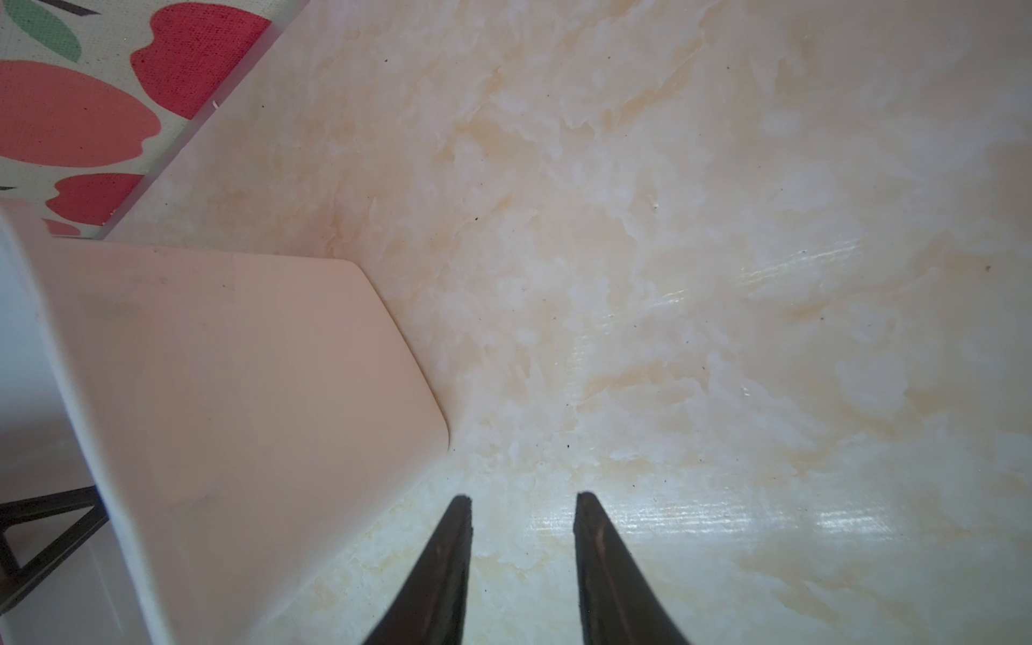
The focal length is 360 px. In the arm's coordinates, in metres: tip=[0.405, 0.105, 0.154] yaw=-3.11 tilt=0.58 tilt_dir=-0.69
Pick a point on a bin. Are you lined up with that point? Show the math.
Bin: at (251, 391)
Going straight down, the gripper lands at: (621, 380)
Offset right in the image ~ -0.161 m
Offset up in the image ~ 0.005 m (measured parallel to the ground, though from here the point appears below the landing spot)
Image right, in the arm's axes = (cos(yaw), sin(yaw)) = (cos(-3.11), sin(-3.11)) = (-1.000, -0.032)
Image up, in the arm's axes = (-sin(yaw), cos(yaw)) = (0.032, -1.000)
Move = offset right * image right + offset up * image up = -0.161 * (-1.000, -0.032) + 0.005 * (0.032, -1.000) = (0.161, 0.000) m
Goal = tip + move = (0.405, 0.105) + (0.161, 0.000) = (0.566, 0.105) m
Distance to move = sqrt(0.161**2 + 0.000**2) = 0.161 m
Lined up (within 0.02 m)? 0.161 >= 0.02, so no
